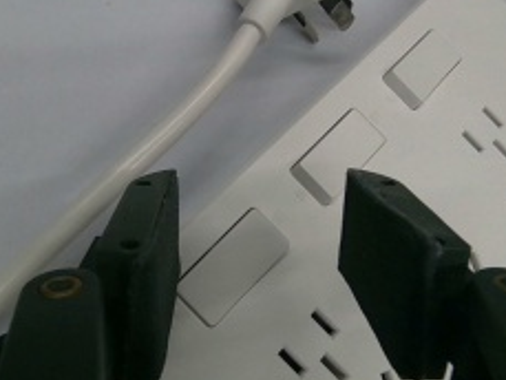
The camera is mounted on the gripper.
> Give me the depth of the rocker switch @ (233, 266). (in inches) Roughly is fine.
The depth is 5 in.
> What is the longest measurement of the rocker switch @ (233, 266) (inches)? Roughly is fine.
Best guess, 1 in.
